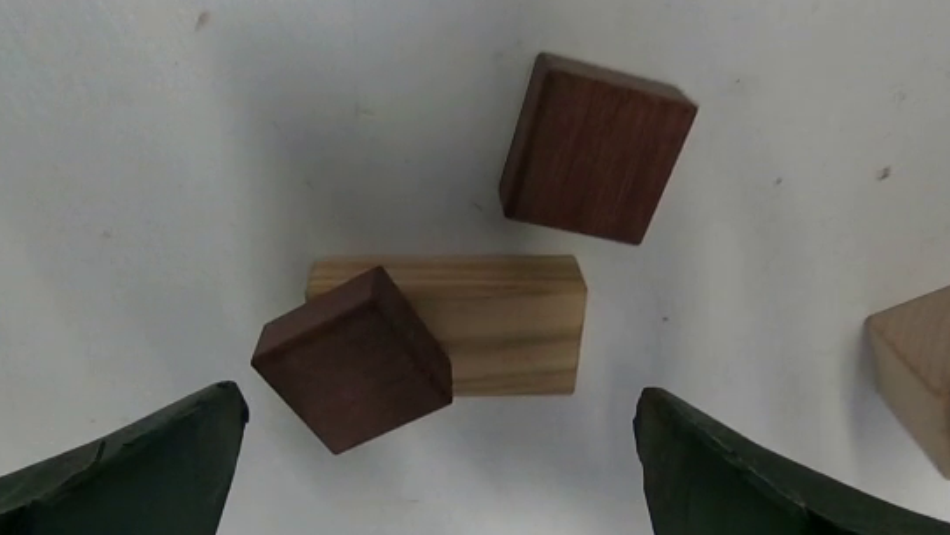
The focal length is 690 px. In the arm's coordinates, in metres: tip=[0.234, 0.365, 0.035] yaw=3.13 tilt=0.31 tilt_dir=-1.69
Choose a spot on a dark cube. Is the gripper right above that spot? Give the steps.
Dark cube: at (354, 356)
Where the gripper would land: (436, 399)
Error right in the image ≈ -0.015 m
Error up in the image ≈ 0.018 m
Image right, in the arm's axes = (cos(yaw), sin(yaw)) = (cos(3.13), sin(3.13)) = (-1.000, 0.012)
Image up, in the arm's axes = (-sin(yaw), cos(yaw)) = (-0.012, -1.000)
Move = error right × image right + error up × image up = -0.015 × (-1.000, 0.012) + 0.018 × (-0.012, -1.000) = (0.015, -0.018) m
New position = tip + move = (0.234, 0.365) + (0.015, -0.018) = (0.249, 0.347) m
Distance to move = √(0.015² + (-0.018)²) = 0.023 m
Lined up (within 0.02 m)? 0.023 ≥ 0.02, so no
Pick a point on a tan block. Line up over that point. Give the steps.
Tan block: at (491, 320)
Where the gripper would land: (436, 399)
Error right in the image ≈ 0.012 m
Error up in the image ≈ 0.016 m
Image right, in the arm's axes = (cos(yaw), sin(yaw)) = (cos(3.13), sin(3.13)) = (-1.000, 0.012)
Image up, in the arm's axes = (-sin(yaw), cos(yaw)) = (-0.012, -1.000)
Move = error right × image right + error up × image up = 0.012 × (-1.000, 0.012) + 0.016 × (-0.012, -1.000) = (-0.012, -0.016) m
New position = tip + move = (0.234, 0.365) + (-0.012, -0.016) = (0.222, 0.349) m
Distance to move = √((-0.012)² + (-0.016)²) = 0.02000 m
Lined up to begin with (within 0.02 m)? 0.02000 ≥ 0.02, so no
